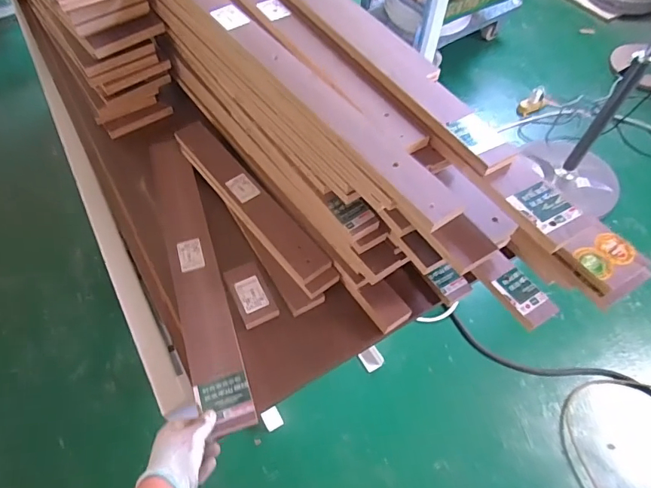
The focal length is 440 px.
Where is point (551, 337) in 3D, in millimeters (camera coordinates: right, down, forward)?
(772, 322, 1583)

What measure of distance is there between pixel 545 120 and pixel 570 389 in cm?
149.9

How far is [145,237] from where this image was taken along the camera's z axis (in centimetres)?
80.0

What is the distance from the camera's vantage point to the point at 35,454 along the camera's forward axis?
129.2cm

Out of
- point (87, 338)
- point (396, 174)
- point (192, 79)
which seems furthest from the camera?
point (87, 338)

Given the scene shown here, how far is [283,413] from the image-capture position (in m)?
1.387

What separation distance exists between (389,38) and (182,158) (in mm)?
462

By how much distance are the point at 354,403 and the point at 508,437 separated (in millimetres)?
478

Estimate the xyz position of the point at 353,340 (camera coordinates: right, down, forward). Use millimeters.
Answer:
(44, 154, 710)

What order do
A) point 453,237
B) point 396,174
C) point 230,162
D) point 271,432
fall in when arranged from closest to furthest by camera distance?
point 396,174 < point 453,237 < point 230,162 < point 271,432

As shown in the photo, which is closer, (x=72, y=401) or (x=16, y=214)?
(x=72, y=401)

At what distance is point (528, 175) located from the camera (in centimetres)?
209.9

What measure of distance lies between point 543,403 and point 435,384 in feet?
1.105

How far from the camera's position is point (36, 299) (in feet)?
4.818

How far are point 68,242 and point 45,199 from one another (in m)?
0.183

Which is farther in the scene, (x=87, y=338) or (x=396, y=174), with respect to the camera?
(x=87, y=338)

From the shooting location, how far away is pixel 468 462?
53.60 inches

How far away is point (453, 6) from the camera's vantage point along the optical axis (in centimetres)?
225.3

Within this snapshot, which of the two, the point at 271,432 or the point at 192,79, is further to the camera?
the point at 271,432

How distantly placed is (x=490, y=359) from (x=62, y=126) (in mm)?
1470

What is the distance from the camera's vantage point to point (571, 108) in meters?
2.482

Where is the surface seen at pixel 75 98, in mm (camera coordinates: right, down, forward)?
(-609, -355, 1033)

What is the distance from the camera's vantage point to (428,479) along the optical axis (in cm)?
131.0
